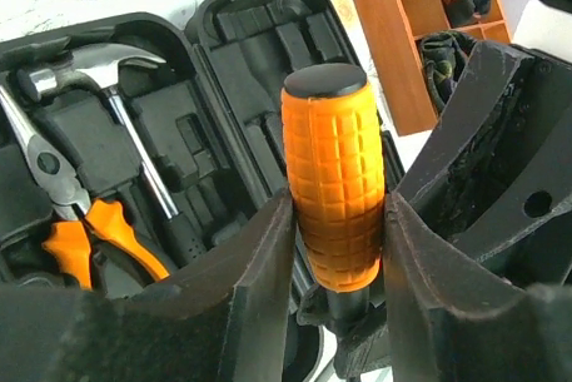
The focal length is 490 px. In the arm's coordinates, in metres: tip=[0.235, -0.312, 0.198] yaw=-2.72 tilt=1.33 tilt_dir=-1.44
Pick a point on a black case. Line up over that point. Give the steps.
Black case: at (205, 110)
Spot straight below the gripper: (106, 240)
Error right in the image ≈ 0.047 m
Error up in the image ≈ 0.084 m
Image right, in the arm's axes = (cos(yaw), sin(yaw)) = (cos(-2.72), sin(-2.72)) = (-0.912, -0.409)
Image up, in the arm's axes = (-sin(yaw), cos(yaw)) = (0.409, -0.912)
Move = error right × image right + error up × image up = 0.047 × (-0.912, -0.409) + 0.084 × (0.409, -0.912) = (-0.009, -0.096) m
Goal = tip + move = (0.235, -0.312) + (-0.009, -0.096) = (0.226, -0.408) m
Length of the move = √((-0.009)² + (-0.096)²) = 0.096 m
Already lined up (within 0.02 m)? 0.096 ≥ 0.02, so no
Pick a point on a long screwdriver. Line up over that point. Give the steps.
Long screwdriver: at (331, 123)
Spot straight below the gripper: (106, 240)
Error right in the image ≈ -0.029 m, after correcting for the viewing angle (in raw pixels, the point is right of the landing spot)
Error up in the image ≈ 0.011 m
Image right, in the arm's axes = (cos(yaw), sin(yaw)) = (cos(-2.72), sin(-2.72)) = (-0.912, -0.409)
Image up, in the arm's axes = (-sin(yaw), cos(yaw)) = (0.409, -0.912)
Move = error right × image right + error up × image up = -0.029 × (-0.912, -0.409) + 0.011 × (0.409, -0.912) = (0.031, 0.002) m
Goal = tip + move = (0.235, -0.312) + (0.031, 0.002) = (0.266, -0.310) m
Length of the move = √(0.031² + 0.002²) = 0.031 m
Already lined up (within 0.02 m)? 0.031 ≥ 0.02, so no
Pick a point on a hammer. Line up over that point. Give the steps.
Hammer: at (89, 67)
Spot straight below the gripper: (106, 240)
Error right in the image ≈ -0.024 m
Error up in the image ≈ 0.090 m
Image right, in the arm's axes = (cos(yaw), sin(yaw)) = (cos(-2.72), sin(-2.72)) = (-0.912, -0.409)
Image up, in the arm's axes = (-sin(yaw), cos(yaw)) = (0.409, -0.912)
Move = error right × image right + error up × image up = -0.024 × (-0.912, -0.409) + 0.090 × (0.409, -0.912) = (0.059, -0.072) m
Goal = tip + move = (0.235, -0.312) + (0.059, -0.072) = (0.294, -0.384) m
Length of the move = √(0.059² + (-0.072)²) = 0.093 m
Already lined up (within 0.02 m)? 0.093 ≥ 0.02, so no
